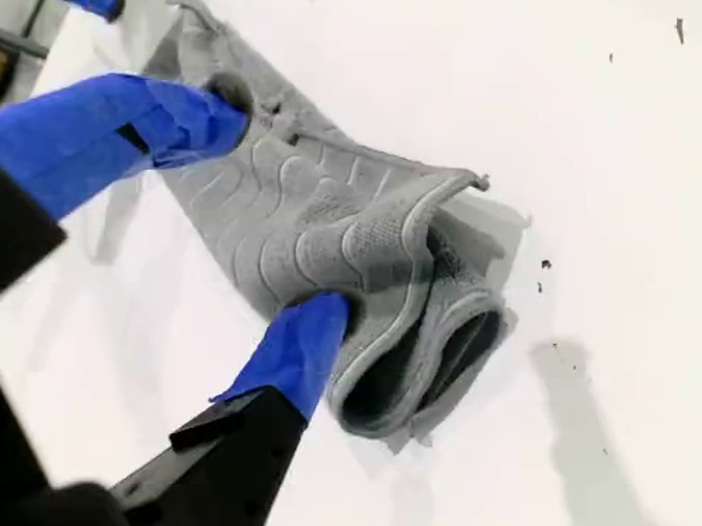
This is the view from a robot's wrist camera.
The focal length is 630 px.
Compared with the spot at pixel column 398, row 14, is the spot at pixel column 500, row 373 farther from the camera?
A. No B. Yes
A
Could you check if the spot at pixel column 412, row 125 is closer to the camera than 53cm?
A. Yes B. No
A
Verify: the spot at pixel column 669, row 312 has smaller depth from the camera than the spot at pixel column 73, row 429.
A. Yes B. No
A
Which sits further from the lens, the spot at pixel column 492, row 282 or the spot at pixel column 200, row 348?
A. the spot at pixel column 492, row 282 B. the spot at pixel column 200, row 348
B
